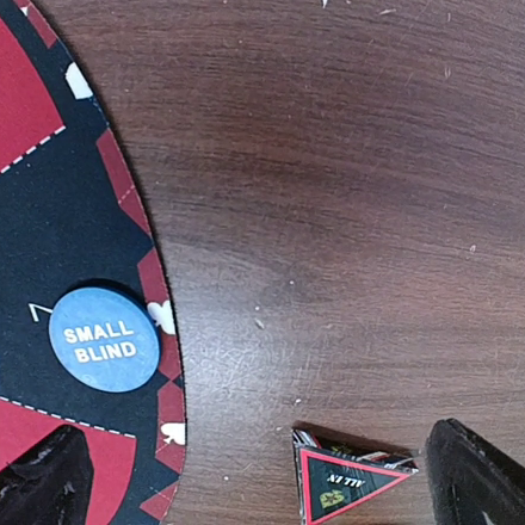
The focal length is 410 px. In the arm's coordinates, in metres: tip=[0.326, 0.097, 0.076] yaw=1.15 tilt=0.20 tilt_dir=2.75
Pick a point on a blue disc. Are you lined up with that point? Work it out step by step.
Blue disc: at (105, 340)
Spot straight below the gripper: (258, 338)
Gap right in the picture ≈ -0.062 m
Gap up in the picture ≈ 0.001 m
Picture right, in the arm's axes = (cos(yaw), sin(yaw)) = (cos(1.15), sin(1.15)) = (0.408, 0.913)
Picture up, in the arm's axes = (-sin(yaw), cos(yaw)) = (-0.913, 0.408)
Move = gap right × picture right + gap up × picture up = -0.062 × (0.408, 0.913) + 0.001 × (-0.913, 0.408) = (-0.026, -0.056) m
New position = tip + move = (0.326, 0.097) + (-0.026, -0.056) = (0.300, 0.041) m
Distance to move = √((-0.026)² + (-0.056)²) = 0.062 m
Lined up (within 0.02 m)? 0.062 ≥ 0.02, so no
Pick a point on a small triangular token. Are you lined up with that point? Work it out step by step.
Small triangular token: at (340, 476)
Spot straight below the gripper: (258, 338)
Gap right in the picture ≈ 0.038 m
Gap up in the picture ≈ -0.073 m
Picture right, in the arm's axes = (cos(yaw), sin(yaw)) = (cos(1.15), sin(1.15)) = (0.408, 0.913)
Picture up, in the arm's axes = (-sin(yaw), cos(yaw)) = (-0.913, 0.408)
Move = gap right × picture right + gap up × picture up = 0.038 × (0.408, 0.913) + (-0.073) × (-0.913, 0.408) = (0.082, 0.005) m
New position = tip + move = (0.326, 0.097) + (0.082, 0.005) = (0.408, 0.102) m
Distance to move = √(0.082² + 0.005²) = 0.082 m
Lined up (within 0.02 m)? 0.082 ≥ 0.02, so no
